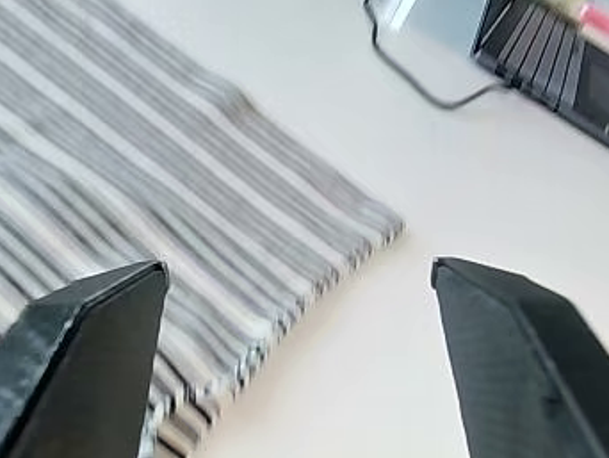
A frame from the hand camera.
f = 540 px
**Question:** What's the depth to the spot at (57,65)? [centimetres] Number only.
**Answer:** 32.7

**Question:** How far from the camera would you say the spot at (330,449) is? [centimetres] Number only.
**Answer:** 22.9

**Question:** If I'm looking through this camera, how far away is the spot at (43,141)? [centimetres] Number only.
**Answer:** 28.0

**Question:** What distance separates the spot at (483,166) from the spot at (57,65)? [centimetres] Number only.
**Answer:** 33.0

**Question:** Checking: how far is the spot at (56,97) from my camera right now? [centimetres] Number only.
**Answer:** 30.8

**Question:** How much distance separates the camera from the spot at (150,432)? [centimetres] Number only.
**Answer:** 19.0

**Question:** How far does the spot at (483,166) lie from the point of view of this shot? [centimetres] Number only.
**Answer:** 45.9

